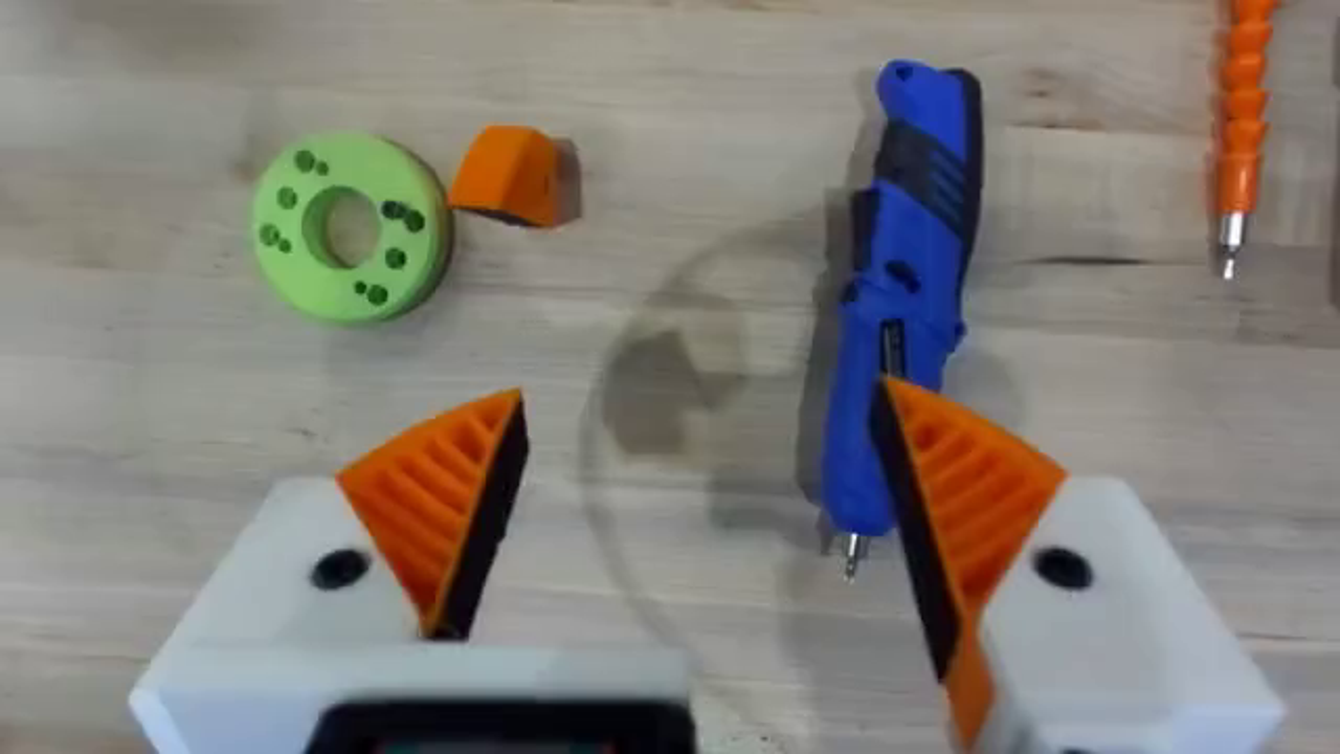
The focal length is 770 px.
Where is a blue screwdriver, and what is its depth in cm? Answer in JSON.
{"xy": [918, 208], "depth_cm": 31.8}
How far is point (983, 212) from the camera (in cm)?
35.2
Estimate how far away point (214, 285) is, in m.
0.38
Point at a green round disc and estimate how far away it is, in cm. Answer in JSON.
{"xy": [338, 164], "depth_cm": 34.7}
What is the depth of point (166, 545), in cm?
39.4
